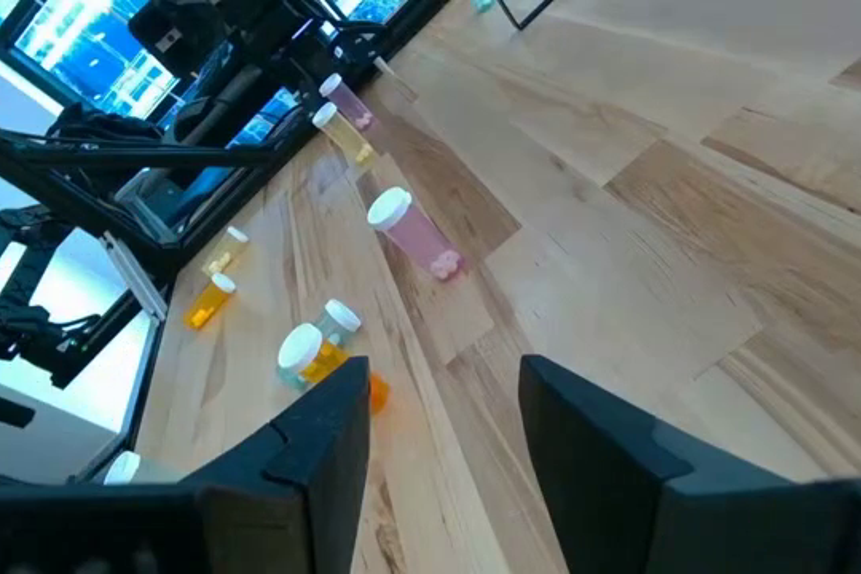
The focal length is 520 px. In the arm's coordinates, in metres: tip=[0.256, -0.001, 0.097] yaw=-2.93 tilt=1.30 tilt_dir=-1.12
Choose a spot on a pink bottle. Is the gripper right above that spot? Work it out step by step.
Pink bottle: pixel (399, 217)
Where the gripper would land: (659, 544)
Offset right in the picture ≈ -0.058 m
Offset up in the picture ≈ 0.169 m
Picture right, in the arm's axes = (cos(yaw), sin(yaw)) = (cos(-2.93), sin(-2.93)) = (-0.978, -0.210)
Picture up, in the arm's axes = (-sin(yaw), cos(yaw)) = (0.210, -0.978)
Move = offset right × picture right + offset up × picture up = -0.058 × (-0.978, -0.210) + 0.169 × (0.210, -0.978) = (0.092, -0.153) m
New position = tip + move = (0.256, -0.001) + (0.092, -0.153) = (0.348, -0.154) m
Distance to move = √(0.092² + (-0.153)²) = 0.179 m
Lined up (within 0.02 m)? 0.179 ≥ 0.02, so no
